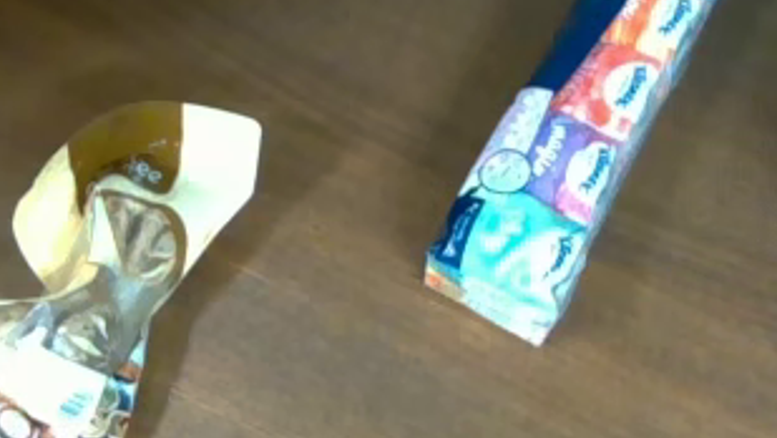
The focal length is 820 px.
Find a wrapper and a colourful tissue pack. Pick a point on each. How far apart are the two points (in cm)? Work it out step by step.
Wrapper: pixel (28, 361), depth: about 40.6 cm
Colourful tissue pack: pixel (509, 252), depth: about 39.9 cm
Gap across the image: about 24.4 cm
Depth gap = 40.6 - 39.9 = 0.7 cm
Total distance = sqrt(gap across the image^2 + depth gap^2) = sqrt(24.4^2 + 0.7^2) = 24.4 cm
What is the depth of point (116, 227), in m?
0.435
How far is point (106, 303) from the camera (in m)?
0.429
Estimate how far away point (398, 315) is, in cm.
45.3
